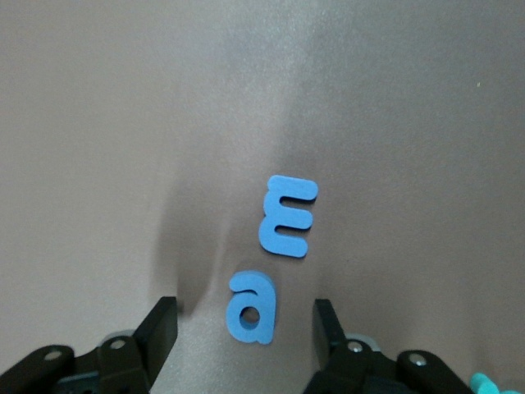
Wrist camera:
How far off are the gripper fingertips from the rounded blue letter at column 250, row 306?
1.2 cm
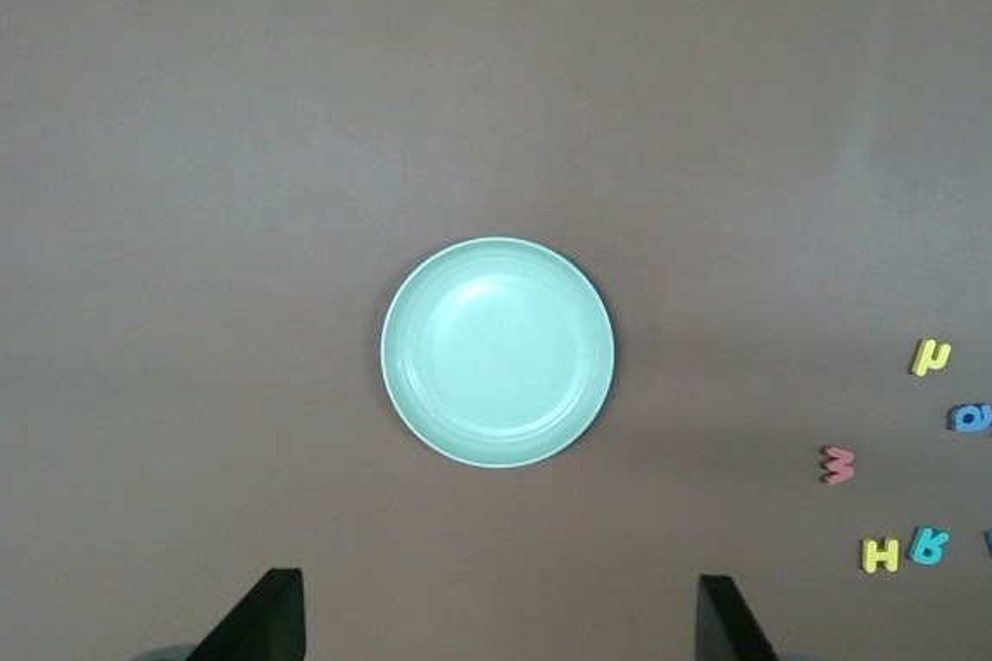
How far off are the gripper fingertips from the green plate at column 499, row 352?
43.2 cm
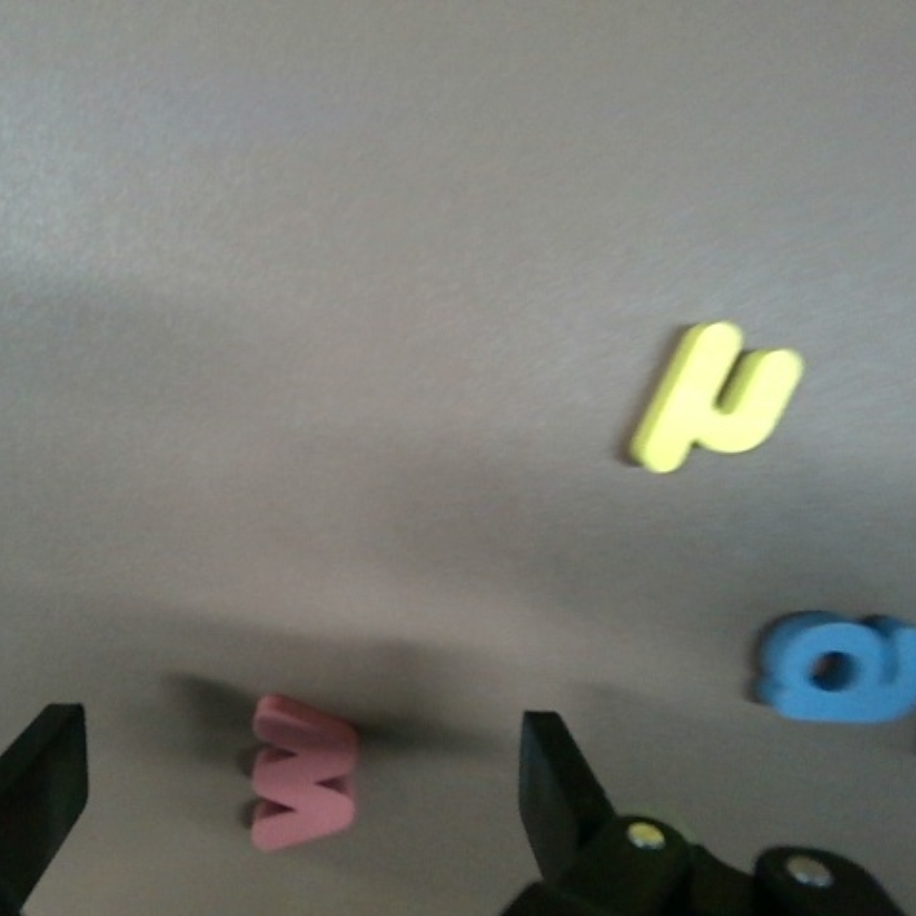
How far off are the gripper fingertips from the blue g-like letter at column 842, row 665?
12.5 cm
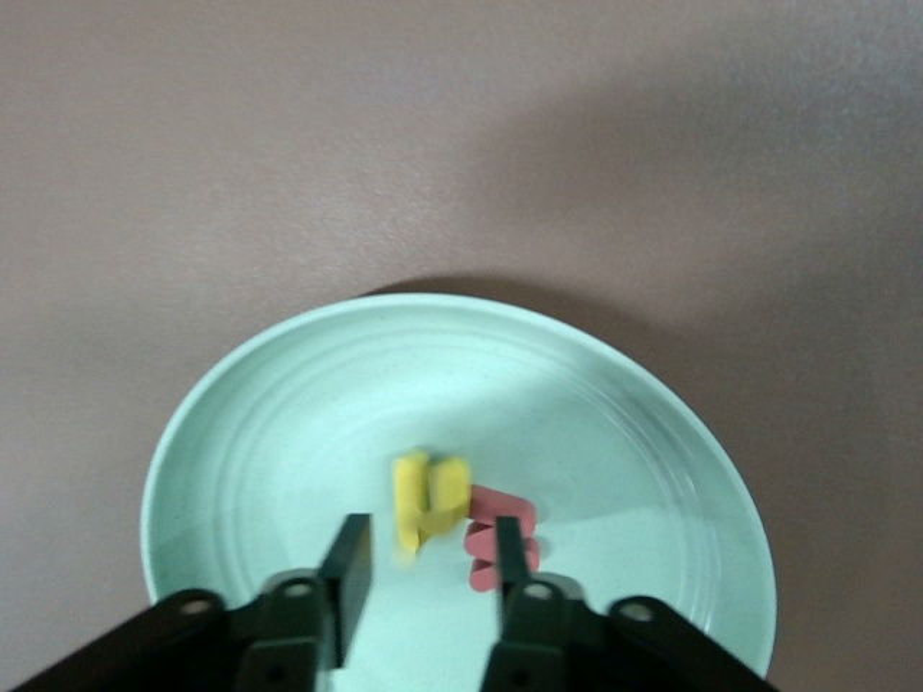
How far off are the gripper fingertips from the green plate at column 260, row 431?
7.4 cm
